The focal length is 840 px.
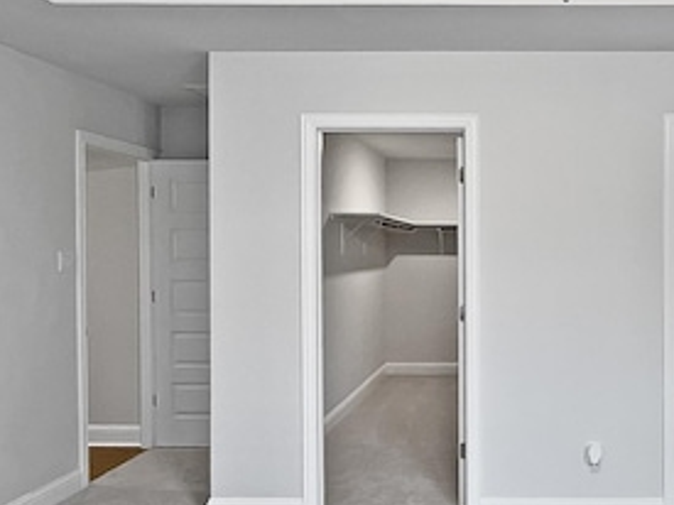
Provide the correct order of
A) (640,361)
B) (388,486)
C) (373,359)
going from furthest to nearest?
(373,359) > (388,486) > (640,361)

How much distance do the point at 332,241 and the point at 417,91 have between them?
3100mm

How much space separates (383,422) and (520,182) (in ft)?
10.7

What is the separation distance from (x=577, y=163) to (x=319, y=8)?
4.68 feet

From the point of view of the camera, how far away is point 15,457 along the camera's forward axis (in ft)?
14.4

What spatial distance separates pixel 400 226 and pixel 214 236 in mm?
4839

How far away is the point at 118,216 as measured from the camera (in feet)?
21.3

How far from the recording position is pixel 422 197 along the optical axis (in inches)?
357

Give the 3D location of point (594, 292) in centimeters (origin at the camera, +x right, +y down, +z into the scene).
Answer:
(126, 20, 395)

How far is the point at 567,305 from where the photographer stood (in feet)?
13.0

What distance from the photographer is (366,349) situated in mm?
8532

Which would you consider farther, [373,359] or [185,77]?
[373,359]

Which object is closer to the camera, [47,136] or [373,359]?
[47,136]

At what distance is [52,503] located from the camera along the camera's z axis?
465 centimetres

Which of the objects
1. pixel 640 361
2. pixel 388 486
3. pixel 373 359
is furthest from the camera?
pixel 373 359

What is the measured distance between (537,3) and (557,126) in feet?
2.78

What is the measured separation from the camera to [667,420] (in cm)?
386

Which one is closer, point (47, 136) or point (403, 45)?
point (403, 45)

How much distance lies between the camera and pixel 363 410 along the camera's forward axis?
24.2 feet

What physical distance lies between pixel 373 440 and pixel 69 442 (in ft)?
7.06

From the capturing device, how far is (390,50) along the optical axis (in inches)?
162

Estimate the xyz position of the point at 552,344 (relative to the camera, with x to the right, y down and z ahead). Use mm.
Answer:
(1064, 451, 3983)

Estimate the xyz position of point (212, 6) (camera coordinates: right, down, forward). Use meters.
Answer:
(-0.47, -0.97, 3.53)
